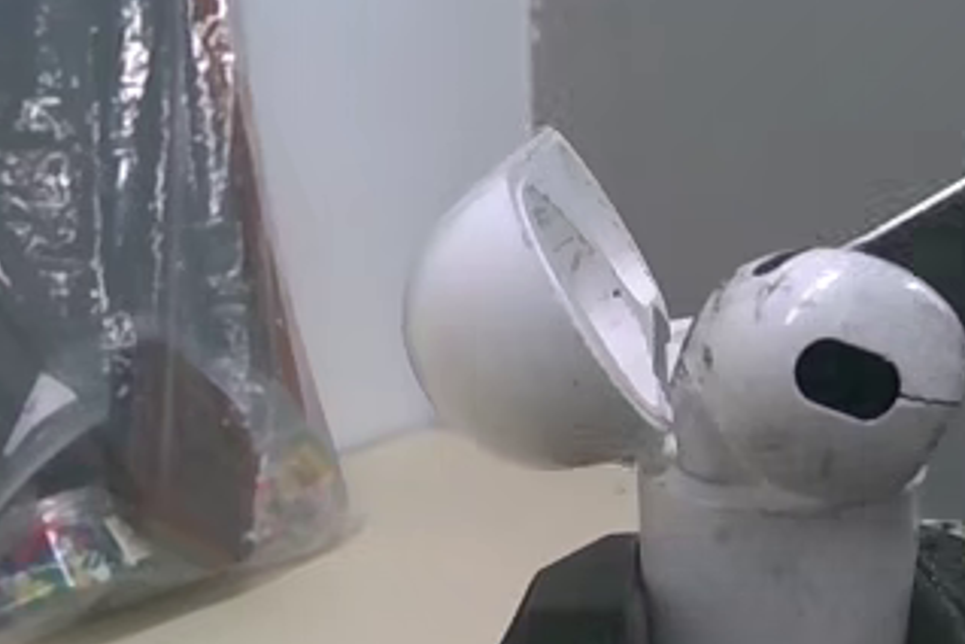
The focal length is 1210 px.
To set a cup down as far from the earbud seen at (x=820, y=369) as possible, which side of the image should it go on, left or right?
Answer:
left
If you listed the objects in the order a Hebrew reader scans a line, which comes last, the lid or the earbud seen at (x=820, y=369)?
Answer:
the lid
